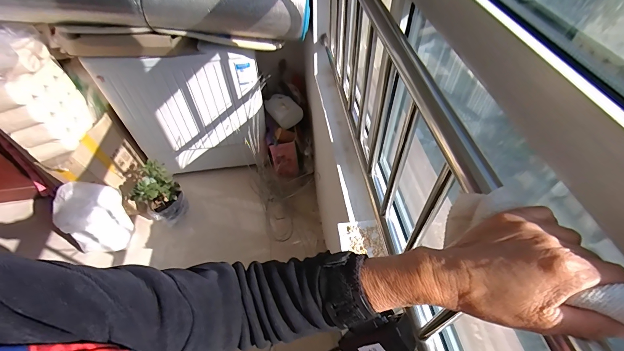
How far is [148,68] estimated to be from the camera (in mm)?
1257

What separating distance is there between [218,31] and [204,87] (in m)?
0.29

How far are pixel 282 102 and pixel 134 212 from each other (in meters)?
0.98

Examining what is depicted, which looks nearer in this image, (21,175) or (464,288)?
(464,288)

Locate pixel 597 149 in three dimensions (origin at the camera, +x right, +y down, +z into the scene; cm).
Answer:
(53.9, -4.9, 57.2)

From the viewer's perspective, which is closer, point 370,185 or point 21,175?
point 370,185

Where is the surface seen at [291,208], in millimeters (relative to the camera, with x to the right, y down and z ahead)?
(-113, 180, 1654)

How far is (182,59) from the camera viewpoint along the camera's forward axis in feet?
4.12

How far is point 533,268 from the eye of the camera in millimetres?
216

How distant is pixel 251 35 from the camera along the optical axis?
1.21 metres

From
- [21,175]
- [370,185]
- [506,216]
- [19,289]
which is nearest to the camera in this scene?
[19,289]

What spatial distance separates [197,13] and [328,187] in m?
0.97

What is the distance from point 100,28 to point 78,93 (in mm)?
415

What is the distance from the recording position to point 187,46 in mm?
1216

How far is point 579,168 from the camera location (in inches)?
23.51

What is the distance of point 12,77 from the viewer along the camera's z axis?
103.1 cm

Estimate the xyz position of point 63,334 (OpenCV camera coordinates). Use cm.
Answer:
(-13.9, 8.9, 17.0)

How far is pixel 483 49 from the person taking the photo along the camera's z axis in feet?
2.09

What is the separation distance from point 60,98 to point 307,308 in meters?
1.44

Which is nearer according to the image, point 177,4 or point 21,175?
point 177,4

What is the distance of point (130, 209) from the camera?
1.57 metres

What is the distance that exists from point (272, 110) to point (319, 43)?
1.683 ft

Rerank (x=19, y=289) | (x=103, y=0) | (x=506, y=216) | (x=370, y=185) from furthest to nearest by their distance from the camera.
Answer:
1. (x=103, y=0)
2. (x=370, y=185)
3. (x=506, y=216)
4. (x=19, y=289)
